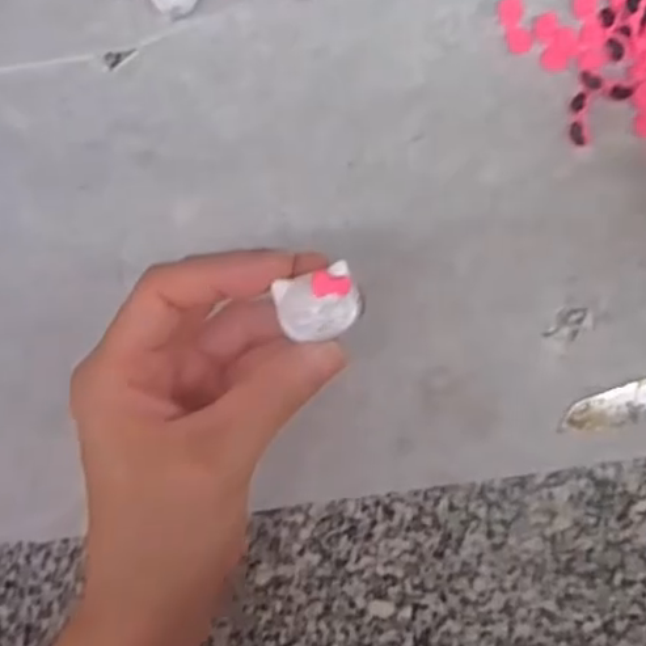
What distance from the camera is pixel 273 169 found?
0.360 metres

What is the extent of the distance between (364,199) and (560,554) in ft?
0.568

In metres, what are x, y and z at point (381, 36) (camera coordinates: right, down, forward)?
(0.025, -0.124, 0.355)

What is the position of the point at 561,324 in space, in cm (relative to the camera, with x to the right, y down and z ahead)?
(10.1, 0.0, 35.2)

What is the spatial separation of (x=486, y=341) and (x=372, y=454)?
69mm

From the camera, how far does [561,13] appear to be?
34.9 centimetres

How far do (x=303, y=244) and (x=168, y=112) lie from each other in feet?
0.285

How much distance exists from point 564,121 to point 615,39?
0.039 m

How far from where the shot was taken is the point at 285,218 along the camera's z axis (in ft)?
1.177

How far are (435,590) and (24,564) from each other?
0.183 meters

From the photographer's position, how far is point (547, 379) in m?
0.355

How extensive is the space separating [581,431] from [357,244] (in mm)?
124

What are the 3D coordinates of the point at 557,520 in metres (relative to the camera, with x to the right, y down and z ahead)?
(0.100, 0.084, 0.356)

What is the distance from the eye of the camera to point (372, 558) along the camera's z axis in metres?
0.362

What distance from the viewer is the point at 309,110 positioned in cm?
35.9

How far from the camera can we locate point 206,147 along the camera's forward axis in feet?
1.199

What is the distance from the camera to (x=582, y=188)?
35.0 centimetres

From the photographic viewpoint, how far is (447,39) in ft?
1.159
